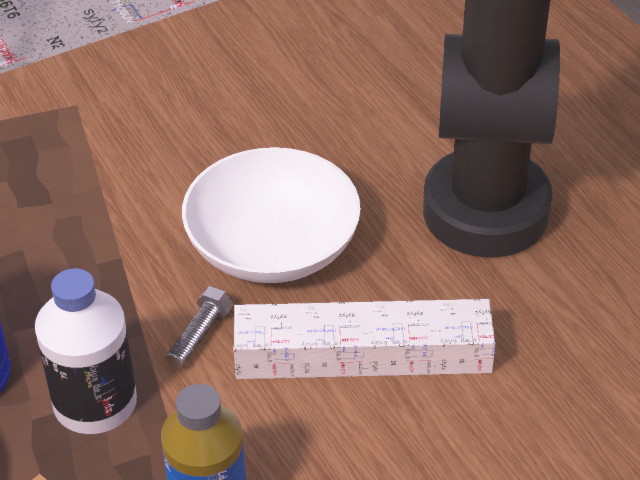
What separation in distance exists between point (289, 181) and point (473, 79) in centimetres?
21.8

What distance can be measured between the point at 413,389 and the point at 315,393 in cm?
7.6

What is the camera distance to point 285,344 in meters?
1.14

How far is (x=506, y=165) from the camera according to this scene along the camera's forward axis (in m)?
1.20

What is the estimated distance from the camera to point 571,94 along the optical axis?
1396 millimetres

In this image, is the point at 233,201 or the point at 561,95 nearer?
the point at 233,201

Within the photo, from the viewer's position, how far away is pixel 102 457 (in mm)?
1110

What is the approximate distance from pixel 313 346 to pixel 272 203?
194mm

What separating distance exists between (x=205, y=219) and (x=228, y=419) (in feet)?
0.93

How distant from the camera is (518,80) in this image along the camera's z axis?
3.719 ft

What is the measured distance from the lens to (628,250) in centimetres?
125.4

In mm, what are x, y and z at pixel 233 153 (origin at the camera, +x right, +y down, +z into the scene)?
(-78, -78, 1343)

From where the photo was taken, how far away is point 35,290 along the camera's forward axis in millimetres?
1229

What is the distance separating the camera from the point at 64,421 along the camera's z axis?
1125 mm

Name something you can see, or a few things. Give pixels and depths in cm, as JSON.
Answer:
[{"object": "bolt", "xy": [199, 325], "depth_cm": 117.5}, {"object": "box", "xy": [363, 339], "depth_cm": 114.0}]

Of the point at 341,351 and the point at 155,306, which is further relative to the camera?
the point at 155,306

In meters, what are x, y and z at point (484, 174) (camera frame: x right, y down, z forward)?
(0.134, -0.053, 1.209)

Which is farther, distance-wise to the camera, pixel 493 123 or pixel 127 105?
pixel 127 105
